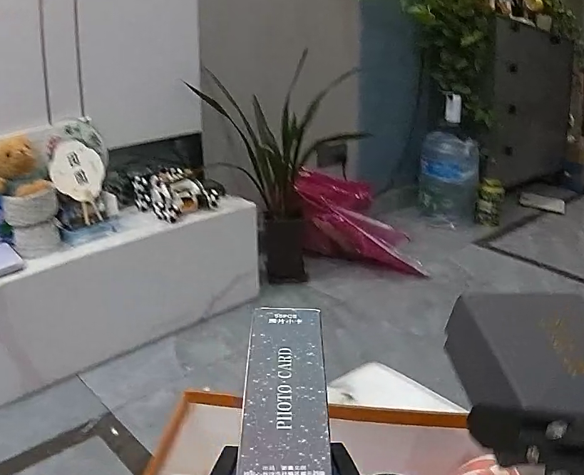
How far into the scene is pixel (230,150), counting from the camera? 176 cm
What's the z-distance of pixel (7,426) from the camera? 105 cm
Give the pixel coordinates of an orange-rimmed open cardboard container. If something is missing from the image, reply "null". (170,436)
